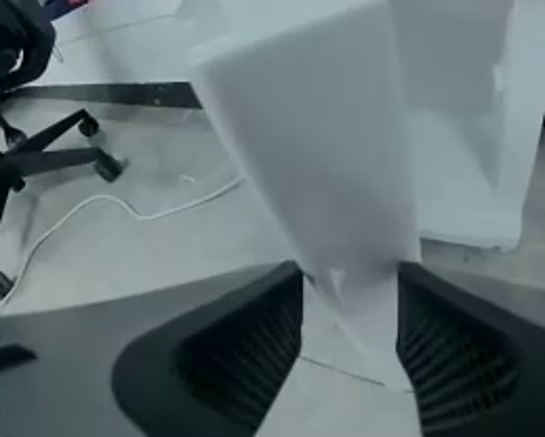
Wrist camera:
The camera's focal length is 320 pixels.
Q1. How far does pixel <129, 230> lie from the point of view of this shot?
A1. 69.6 cm

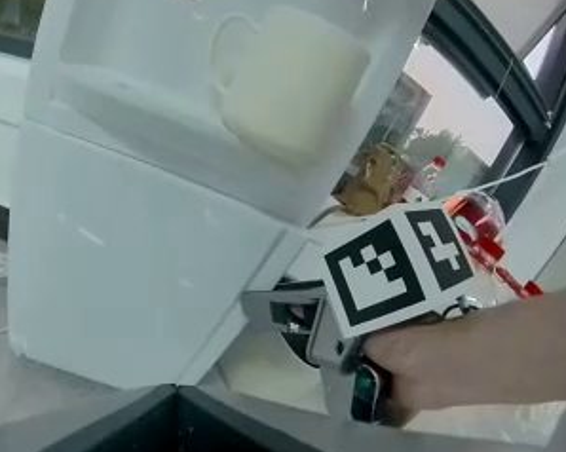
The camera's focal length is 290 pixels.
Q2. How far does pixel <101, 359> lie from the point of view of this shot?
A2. 33.1 cm

